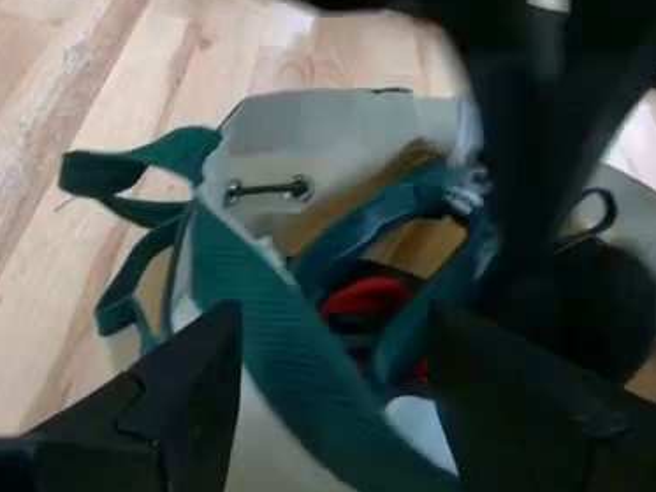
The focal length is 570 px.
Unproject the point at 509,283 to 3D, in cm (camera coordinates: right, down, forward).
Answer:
(4.7, 1.0, 15.5)

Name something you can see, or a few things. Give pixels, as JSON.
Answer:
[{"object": "green strap", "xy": [257, 318]}]

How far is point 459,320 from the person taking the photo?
3.82 inches

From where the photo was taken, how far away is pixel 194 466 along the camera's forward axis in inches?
2.82

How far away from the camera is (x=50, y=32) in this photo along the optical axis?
0.368 metres

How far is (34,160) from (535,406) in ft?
0.974

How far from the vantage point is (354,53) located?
0.478 m

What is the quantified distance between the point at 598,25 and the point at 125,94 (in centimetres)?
30.0

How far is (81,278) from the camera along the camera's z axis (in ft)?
0.853

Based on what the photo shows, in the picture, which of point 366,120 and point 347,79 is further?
point 347,79

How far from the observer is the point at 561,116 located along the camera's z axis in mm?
133

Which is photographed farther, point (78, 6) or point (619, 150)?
point (619, 150)

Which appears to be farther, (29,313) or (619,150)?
(619,150)

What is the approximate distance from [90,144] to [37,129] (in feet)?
0.101

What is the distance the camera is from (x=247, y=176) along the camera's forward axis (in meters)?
0.192

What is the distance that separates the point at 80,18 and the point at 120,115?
10.9 cm

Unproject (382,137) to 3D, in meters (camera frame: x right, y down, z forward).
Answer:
(0.019, -0.038, 0.203)

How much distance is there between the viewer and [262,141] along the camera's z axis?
194 mm
